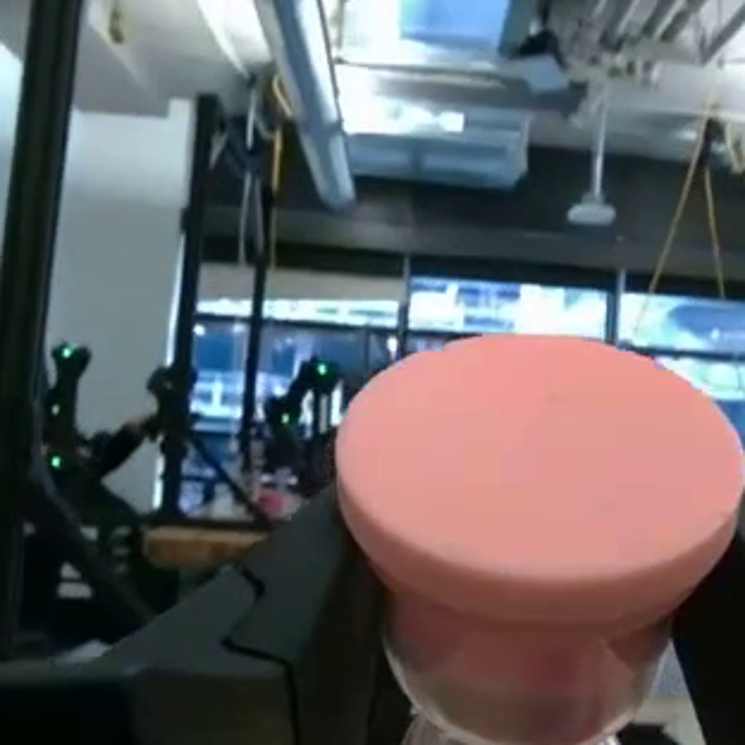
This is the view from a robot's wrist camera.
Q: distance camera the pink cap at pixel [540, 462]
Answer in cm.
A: The depth is 7.6 centimetres.
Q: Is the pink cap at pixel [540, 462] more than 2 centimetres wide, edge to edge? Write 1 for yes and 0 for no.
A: 1
